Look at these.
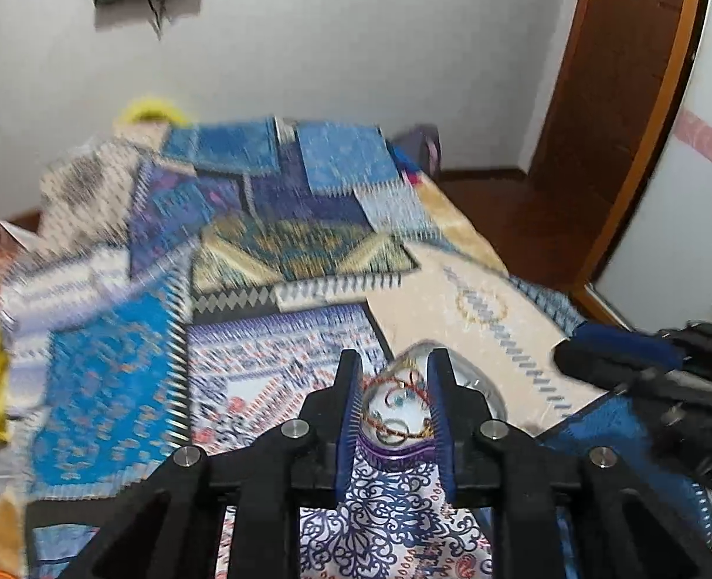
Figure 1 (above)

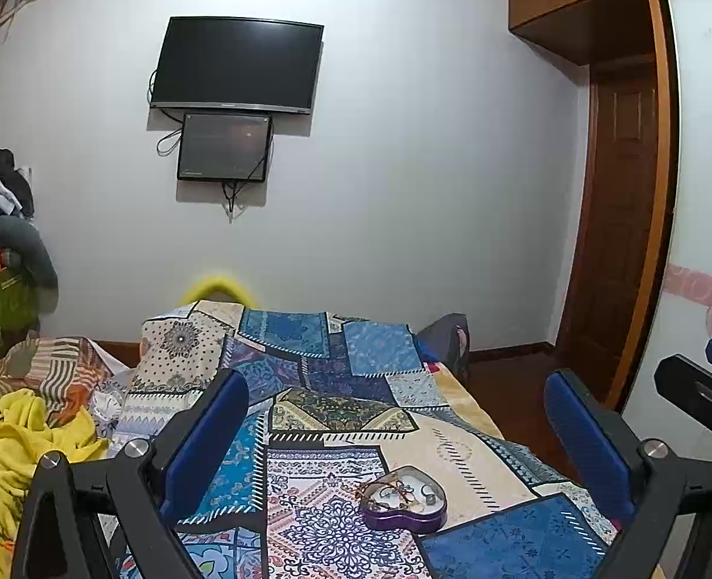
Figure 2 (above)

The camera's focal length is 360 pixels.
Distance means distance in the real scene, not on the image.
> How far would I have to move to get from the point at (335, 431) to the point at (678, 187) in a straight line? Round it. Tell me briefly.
Close to 132 cm.
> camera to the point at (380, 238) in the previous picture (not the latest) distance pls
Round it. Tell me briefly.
Somewhere near 44 cm.
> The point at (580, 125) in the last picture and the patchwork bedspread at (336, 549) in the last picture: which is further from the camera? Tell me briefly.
The point at (580, 125) in the last picture.
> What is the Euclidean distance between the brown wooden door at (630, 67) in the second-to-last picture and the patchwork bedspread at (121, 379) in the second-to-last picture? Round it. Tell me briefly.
Somewhere around 212 cm.
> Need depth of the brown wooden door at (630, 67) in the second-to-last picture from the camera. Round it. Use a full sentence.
The camera is 113 cm from the brown wooden door at (630, 67) in the second-to-last picture.
